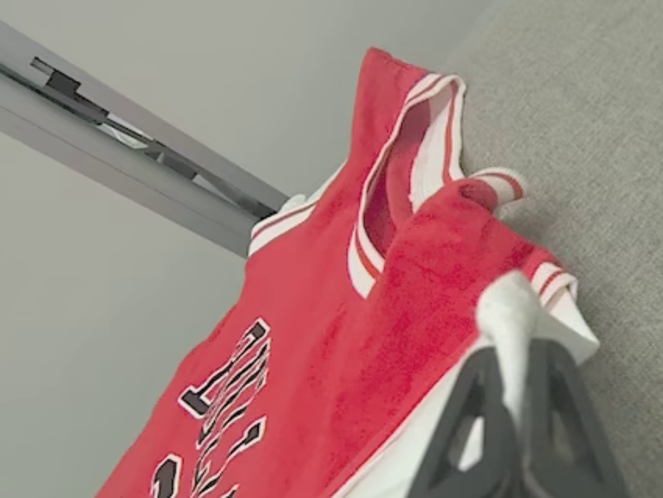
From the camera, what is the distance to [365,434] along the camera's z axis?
0.704 feet

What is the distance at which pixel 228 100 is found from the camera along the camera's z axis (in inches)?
26.06

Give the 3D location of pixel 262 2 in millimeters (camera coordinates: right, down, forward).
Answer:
(-52, -193, 623)

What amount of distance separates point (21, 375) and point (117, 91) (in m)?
0.284

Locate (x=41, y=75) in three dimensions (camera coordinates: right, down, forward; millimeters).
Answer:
(-210, -129, 626)

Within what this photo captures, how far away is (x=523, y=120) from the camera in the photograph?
0.963 ft

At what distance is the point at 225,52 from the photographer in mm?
640

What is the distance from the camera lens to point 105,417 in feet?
2.611

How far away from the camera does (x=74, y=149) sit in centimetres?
65.3

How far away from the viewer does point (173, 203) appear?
2.244 ft

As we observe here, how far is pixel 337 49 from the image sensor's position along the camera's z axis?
0.647 meters

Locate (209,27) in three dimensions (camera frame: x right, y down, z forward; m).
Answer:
(-0.092, -0.172, 0.629)

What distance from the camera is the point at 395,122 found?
35.4 centimetres
